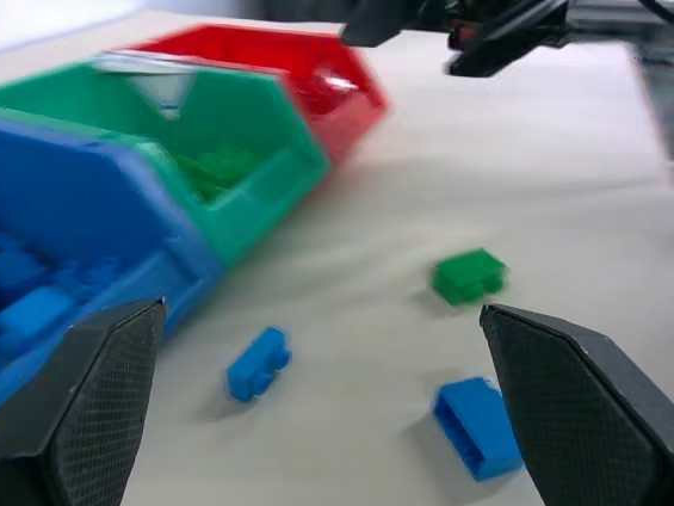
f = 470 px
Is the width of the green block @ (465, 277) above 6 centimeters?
Nope.
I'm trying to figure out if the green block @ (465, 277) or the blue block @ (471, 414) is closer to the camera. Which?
The blue block.
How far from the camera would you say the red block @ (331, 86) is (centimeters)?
37.5 centimeters.
